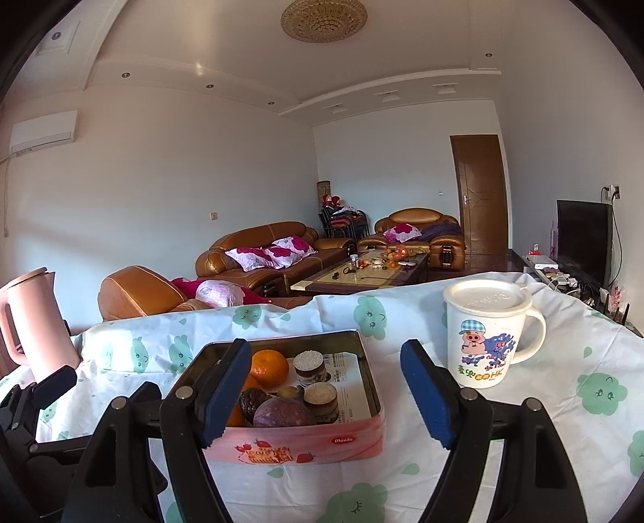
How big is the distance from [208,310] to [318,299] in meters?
0.173

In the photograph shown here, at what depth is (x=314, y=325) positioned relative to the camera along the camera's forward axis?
0.321 m

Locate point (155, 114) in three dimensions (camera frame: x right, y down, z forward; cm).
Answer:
(-188.2, -181.1, 180.4)

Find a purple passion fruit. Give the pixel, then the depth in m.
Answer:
[284, 412], 0.165 m

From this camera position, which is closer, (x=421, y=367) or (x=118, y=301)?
(x=421, y=367)

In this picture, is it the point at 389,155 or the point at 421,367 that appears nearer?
the point at 421,367

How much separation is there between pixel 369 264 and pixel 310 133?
3.648 metres

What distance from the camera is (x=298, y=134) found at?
13.293 ft

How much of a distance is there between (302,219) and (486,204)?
10.598 ft

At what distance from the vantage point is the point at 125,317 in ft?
3.510

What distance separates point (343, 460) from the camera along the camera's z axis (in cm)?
15.8

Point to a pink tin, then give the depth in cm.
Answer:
[314, 441], 15.1 cm

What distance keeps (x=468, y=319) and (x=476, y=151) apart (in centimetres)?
444.5

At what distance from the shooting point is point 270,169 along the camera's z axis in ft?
11.577

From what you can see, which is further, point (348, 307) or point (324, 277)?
point (324, 277)

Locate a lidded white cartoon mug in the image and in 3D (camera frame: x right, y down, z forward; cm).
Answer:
(489, 332), at (14.6, 4.9, 17.9)

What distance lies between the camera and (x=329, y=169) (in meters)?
4.505

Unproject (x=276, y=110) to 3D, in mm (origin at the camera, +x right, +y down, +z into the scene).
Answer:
(-807, -2814, 3437)

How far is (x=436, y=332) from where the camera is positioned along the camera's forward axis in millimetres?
292

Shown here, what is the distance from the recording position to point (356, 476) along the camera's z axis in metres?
0.141
